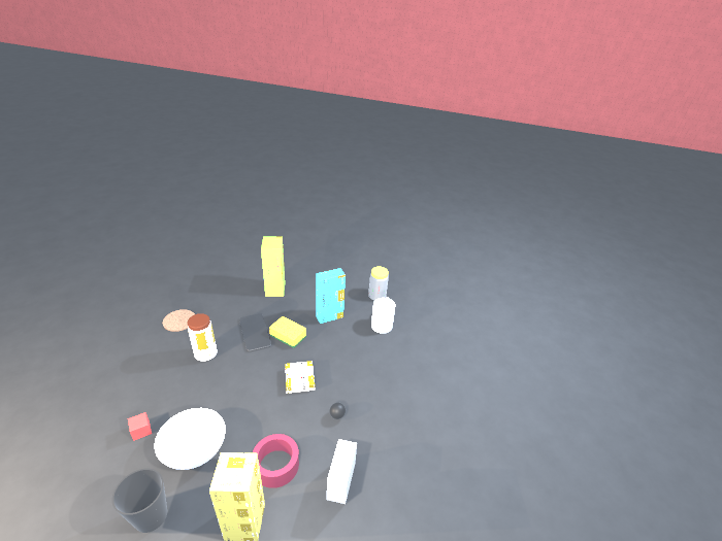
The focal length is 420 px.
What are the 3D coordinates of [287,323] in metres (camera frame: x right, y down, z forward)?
(-0.228, 0.165, 1.332)

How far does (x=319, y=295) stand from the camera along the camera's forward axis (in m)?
1.33

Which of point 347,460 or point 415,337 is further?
point 415,337

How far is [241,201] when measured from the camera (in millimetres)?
2026

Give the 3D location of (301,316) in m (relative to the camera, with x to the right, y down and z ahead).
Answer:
(-0.195, 0.154, 1.412)

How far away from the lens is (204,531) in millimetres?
885

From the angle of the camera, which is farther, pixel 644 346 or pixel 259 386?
pixel 644 346

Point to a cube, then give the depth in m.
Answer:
[139, 426], 1.025 m

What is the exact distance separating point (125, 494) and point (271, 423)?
0.34 metres

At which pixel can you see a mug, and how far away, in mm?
[383,318], 1332 mm

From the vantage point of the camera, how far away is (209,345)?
1.21 meters

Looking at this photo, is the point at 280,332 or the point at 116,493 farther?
the point at 280,332

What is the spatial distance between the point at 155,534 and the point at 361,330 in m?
0.73

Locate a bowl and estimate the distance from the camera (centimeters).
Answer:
(190, 438), 104.3 centimeters

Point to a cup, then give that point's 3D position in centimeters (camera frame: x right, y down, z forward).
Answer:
[140,497], at (-45.5, 47.0, 90.2)

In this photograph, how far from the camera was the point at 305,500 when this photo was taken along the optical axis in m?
0.94

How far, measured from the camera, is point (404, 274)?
5.364ft

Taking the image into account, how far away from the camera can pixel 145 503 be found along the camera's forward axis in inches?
36.11

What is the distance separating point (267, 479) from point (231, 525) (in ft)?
0.40

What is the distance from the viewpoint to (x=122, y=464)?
3.248ft

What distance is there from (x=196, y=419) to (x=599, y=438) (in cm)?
104.1
